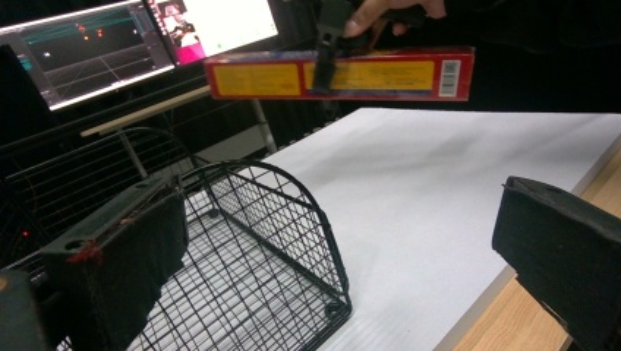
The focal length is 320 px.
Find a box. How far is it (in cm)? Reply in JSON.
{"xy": [421, 73], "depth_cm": 36.1}
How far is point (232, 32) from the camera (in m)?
1.765
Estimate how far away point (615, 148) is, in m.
0.367
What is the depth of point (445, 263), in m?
0.281
